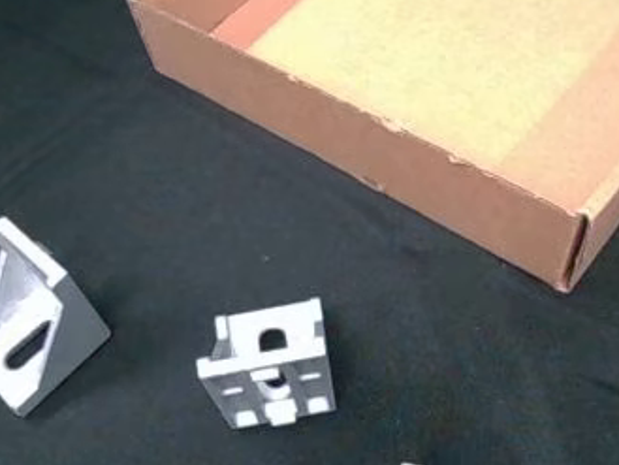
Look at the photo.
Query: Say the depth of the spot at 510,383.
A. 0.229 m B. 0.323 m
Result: A
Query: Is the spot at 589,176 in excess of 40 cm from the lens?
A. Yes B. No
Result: B
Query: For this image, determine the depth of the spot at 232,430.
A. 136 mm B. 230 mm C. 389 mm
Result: B
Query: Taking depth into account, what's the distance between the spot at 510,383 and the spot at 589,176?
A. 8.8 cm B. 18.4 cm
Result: A
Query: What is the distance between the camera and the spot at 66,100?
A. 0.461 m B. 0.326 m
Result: B
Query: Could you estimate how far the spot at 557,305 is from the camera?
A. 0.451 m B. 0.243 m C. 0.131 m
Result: B
